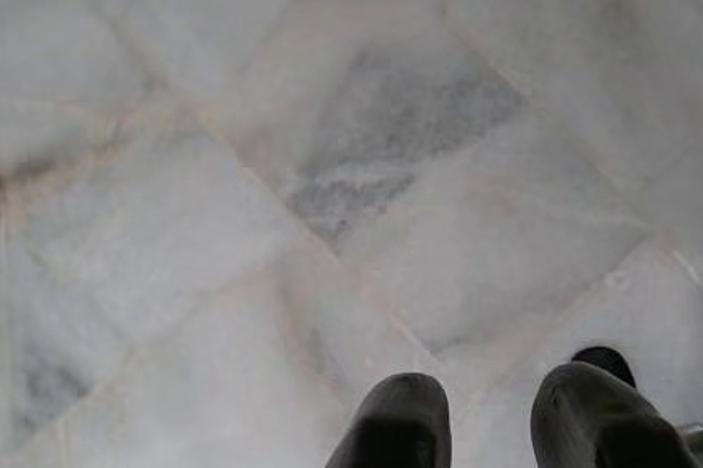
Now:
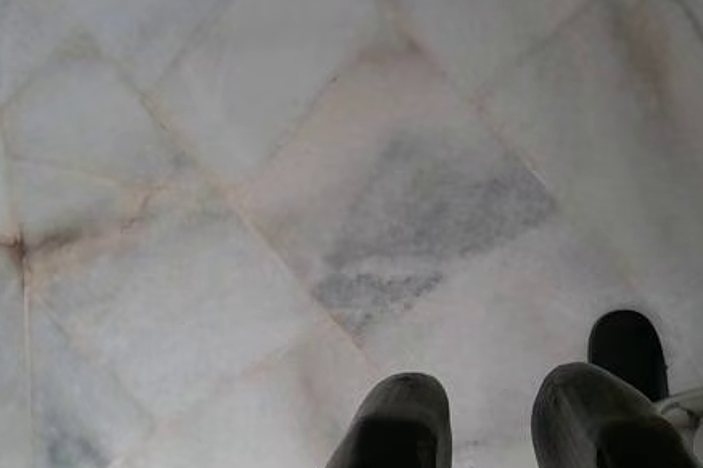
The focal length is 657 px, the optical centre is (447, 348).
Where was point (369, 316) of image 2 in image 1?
[344, 222]
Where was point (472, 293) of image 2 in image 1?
[444, 192]
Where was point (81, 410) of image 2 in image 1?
[60, 340]
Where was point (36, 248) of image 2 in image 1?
[10, 180]
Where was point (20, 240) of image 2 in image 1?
out of view
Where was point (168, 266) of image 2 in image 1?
[143, 188]
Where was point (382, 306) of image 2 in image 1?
[356, 211]
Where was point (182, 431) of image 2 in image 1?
[162, 353]
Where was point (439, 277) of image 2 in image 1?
[412, 179]
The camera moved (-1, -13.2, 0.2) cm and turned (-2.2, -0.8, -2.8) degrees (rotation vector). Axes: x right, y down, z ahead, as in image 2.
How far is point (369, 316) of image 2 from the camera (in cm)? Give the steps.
In image 1: (344, 222)
Lens distortion: small
Without the rotation = (344, 222) rotated by (2.2, 0.8, 2.8) degrees = (359, 191)
Parallax in y = 191 − 316 = -125 px
Pixels from centre = 191 − 348 = -157 px
Depth = (focal length × move down − pixels from centre × move ahead) / parallax = (657 × (-13.2) − (-157) × 0.2) / (-125) = (-8672.4 − (-31.4)) / (-125) = -8641 / (-125) = 69.1 cm
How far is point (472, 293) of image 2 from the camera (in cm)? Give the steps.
In image 1: (444, 192)
Lens distortion: small
Without the rotation = (444, 192) rotated by (2.2, 0.8, 2.8) degrees = (462, 165)
Parallax in y = 165 − 293 = -128 px
Pixels from centre = 165 − 348 = -183 px
Depth = (focal length × move down − pixels from centre × move ahead) / parallax = (657 × (-13.2) − (-183) × 0.2) / (-128) = (-8672.4 − (-36.6)) / (-128) = -8635.8 / (-128) = 67.5 cm
